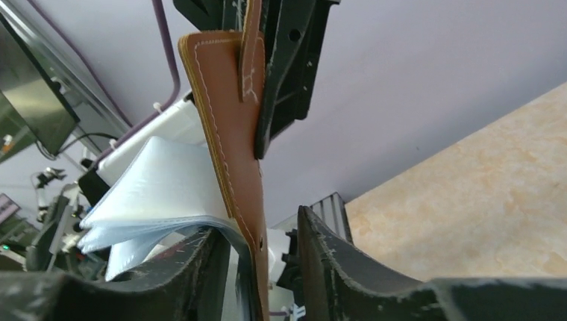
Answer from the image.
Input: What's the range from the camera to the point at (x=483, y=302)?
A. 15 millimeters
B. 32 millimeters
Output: B.
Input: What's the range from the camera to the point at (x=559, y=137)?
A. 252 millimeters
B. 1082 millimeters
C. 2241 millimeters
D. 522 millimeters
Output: D.
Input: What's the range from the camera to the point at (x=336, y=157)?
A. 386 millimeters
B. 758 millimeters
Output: B.
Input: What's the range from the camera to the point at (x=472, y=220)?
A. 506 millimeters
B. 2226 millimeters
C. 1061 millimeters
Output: A.
